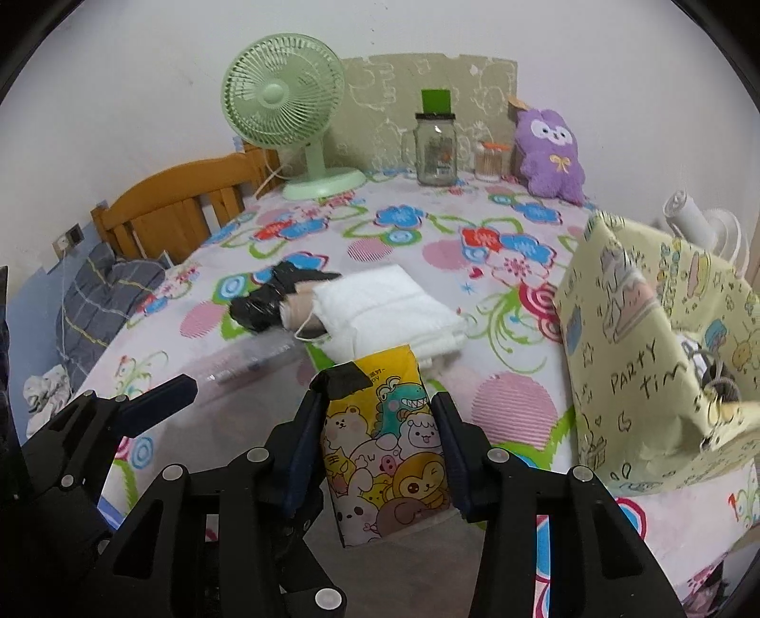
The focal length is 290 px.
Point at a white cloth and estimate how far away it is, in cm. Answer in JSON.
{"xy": [370, 312], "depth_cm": 16.4}
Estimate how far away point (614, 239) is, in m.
0.118
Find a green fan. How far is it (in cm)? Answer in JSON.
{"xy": [283, 86], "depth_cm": 31.5}
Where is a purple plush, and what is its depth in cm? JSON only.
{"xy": [552, 170], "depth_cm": 40.5}
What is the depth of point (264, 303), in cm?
21.1
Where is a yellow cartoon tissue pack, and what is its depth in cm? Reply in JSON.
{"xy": [381, 440], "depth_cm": 9.8}
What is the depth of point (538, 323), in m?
0.216
